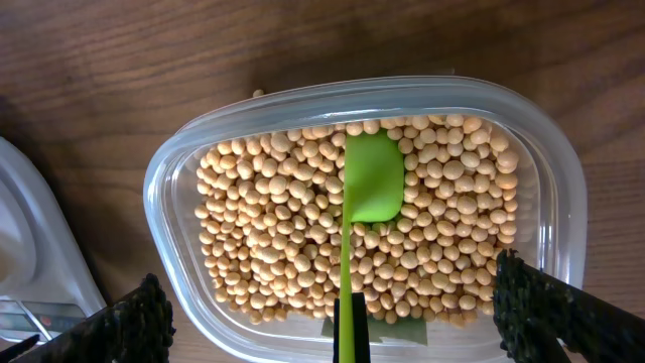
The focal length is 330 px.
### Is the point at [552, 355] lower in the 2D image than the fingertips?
yes

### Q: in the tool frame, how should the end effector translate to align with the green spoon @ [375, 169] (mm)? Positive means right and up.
[22, 20]

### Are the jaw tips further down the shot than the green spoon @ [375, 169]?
yes

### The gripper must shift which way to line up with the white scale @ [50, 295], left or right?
left

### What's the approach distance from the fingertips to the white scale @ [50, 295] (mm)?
132

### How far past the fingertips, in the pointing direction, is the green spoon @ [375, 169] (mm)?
49

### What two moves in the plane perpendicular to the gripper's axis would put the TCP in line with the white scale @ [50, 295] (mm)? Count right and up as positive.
[-225, -129]

